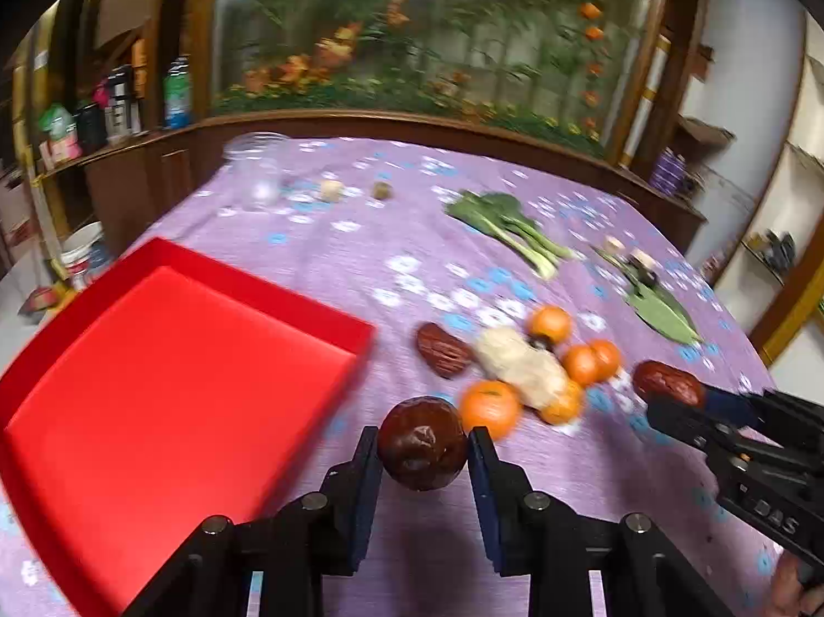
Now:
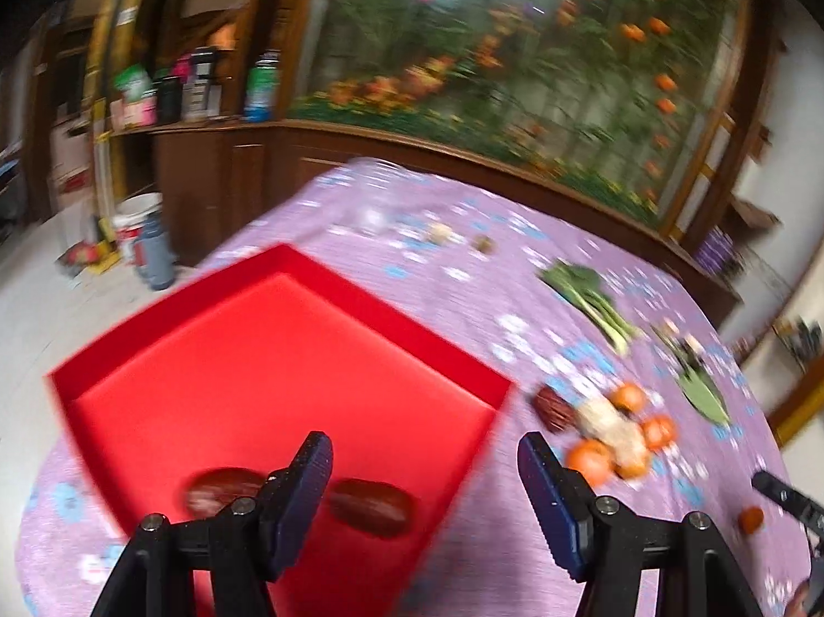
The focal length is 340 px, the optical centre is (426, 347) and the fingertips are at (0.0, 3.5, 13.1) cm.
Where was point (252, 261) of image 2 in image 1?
[128, 261]
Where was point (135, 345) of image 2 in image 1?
[44, 365]
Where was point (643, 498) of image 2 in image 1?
[583, 445]
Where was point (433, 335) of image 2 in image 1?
[290, 294]
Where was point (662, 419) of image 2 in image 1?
[598, 345]
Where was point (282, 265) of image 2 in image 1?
[160, 258]
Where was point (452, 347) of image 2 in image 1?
[309, 301]
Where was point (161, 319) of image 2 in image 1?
[59, 335]
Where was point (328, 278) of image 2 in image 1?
[197, 260]
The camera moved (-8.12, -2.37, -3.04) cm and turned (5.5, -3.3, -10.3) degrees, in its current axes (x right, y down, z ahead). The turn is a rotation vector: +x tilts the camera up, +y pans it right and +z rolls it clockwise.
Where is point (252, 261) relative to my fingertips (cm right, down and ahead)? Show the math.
Match in image 1: (128, 261)
Lens distortion: too large to triangulate
Depth by eye ~ 25.3 cm
Right of the camera ~ -14.6 cm
Down from the camera ~ -7.2 cm
From the fingertips = (right, down, depth) - fingertips = (-14.6, -7.2, 25.3) - (0.0, 3.5, 13.1) = (-14.6, -10.7, 12.2) cm
Between the fingers? no
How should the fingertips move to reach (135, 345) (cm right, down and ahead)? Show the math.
Match in image 1: (44, 365)
Lens distortion: too large to triangulate
Depth by eye ~ 17.2 cm
Right of the camera ~ -20.2 cm
Down from the camera ~ -0.2 cm
From the fingertips = (right, down, depth) - fingertips = (-20.2, -0.2, 17.2) - (0.0, 3.5, 13.1) = (-20.2, -3.7, 4.1) cm
Between the fingers? no
